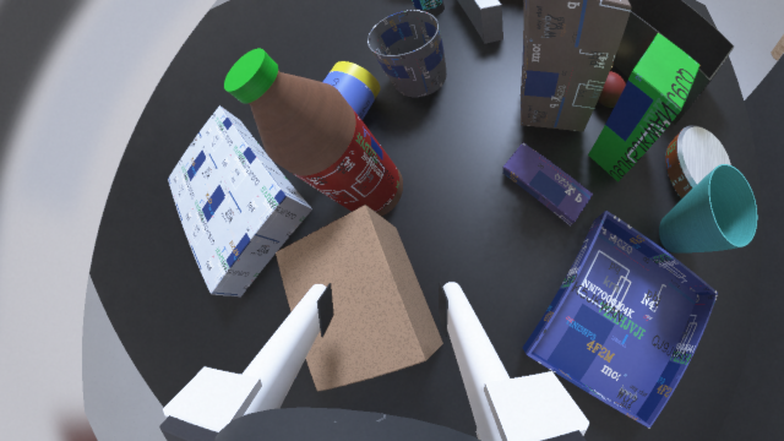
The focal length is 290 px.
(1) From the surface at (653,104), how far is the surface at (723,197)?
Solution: 12 centimeters
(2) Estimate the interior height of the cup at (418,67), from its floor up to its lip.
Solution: 7 centimeters
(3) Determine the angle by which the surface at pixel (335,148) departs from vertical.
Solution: 0°
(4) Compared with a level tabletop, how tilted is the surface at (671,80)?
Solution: 0°
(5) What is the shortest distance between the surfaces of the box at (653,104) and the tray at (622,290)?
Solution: 5 centimeters
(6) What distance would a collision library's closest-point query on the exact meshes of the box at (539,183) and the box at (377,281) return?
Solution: 12 centimeters
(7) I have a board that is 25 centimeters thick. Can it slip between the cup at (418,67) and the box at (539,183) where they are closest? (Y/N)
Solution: N
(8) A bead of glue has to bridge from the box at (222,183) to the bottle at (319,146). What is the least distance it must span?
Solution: 4 centimeters
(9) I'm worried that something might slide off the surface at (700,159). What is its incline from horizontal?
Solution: 0°
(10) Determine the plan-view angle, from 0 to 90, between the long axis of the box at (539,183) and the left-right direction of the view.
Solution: 44°
